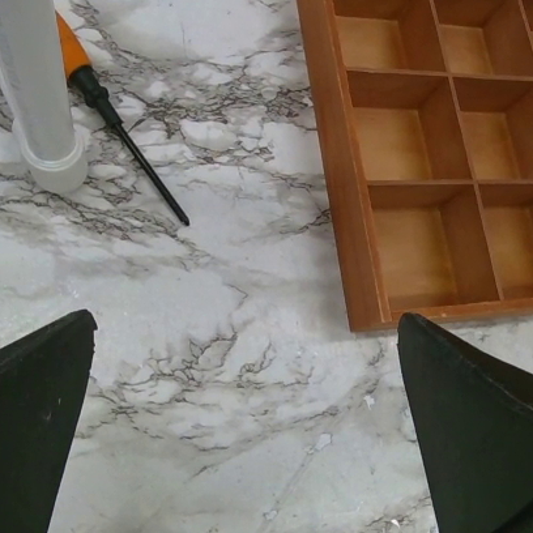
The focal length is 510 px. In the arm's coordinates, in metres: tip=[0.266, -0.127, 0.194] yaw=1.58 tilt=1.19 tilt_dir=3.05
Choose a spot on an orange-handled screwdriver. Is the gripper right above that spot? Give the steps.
Orange-handled screwdriver: pixel (79, 71)
Spot straight below the gripper: (184, 376)
Error right in the image ≈ -0.080 m
Error up in the image ≈ 0.190 m
Image right, in the arm's axes = (cos(yaw), sin(yaw)) = (cos(1.58), sin(1.58)) = (-0.009, 1.000)
Image up, in the arm's axes = (-sin(yaw), cos(yaw)) = (-1.000, -0.009)
Move = error right · image right + error up · image up = -0.080 · (-0.009, 1.000) + 0.190 · (-1.000, -0.009) = (-0.189, -0.082) m
New position = tip + move = (0.266, -0.127) + (-0.189, -0.082) = (0.077, -0.209) m
Distance to move = √((-0.189)² + (-0.082)²) = 0.206 m
Lined up (within 0.02 m)? 0.206 ≥ 0.02, so no
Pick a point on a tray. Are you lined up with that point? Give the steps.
Tray: pixel (494, 184)
Spot straight below the gripper: (184, 376)
Error right in the image ≈ 0.203 m
Error up in the image ≈ 0.130 m
Image right, in the arm's axes = (cos(yaw), sin(yaw)) = (cos(1.58), sin(1.58)) = (-0.009, 1.000)
Image up, in the arm's axes = (-sin(yaw), cos(yaw)) = (-1.000, -0.009)
Move = error right · image right + error up · image up = 0.203 · (-0.009, 1.000) + 0.130 · (-1.000, -0.009) = (-0.132, 0.202) m
New position = tip + move = (0.266, -0.127) + (-0.132, 0.202) = (0.134, 0.075) m
Distance to move = √((-0.132)² + 0.202²) = 0.241 m
Lined up (within 0.02 m)? 0.241 ≥ 0.02, so no
